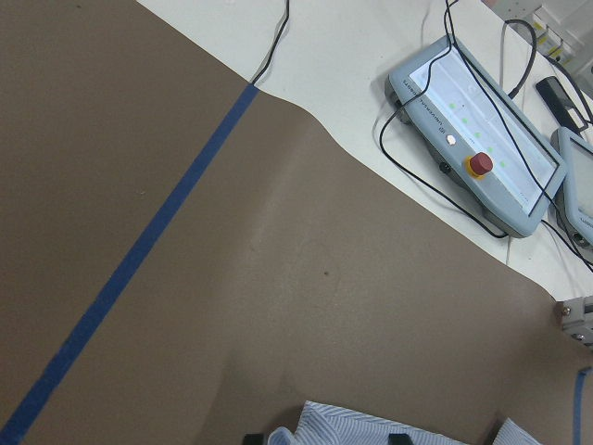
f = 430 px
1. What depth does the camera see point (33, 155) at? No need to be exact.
Somewhere near 255 millimetres.
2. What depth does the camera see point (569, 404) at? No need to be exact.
Somewhere near 387 millimetres.
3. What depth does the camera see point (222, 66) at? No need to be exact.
Somewhere near 349 millimetres.
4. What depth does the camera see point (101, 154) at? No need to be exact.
Somewhere near 275 millimetres.
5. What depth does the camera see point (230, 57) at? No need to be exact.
Somewhere near 505 millimetres.
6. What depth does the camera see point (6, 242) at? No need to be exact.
Somewhere near 232 millimetres.
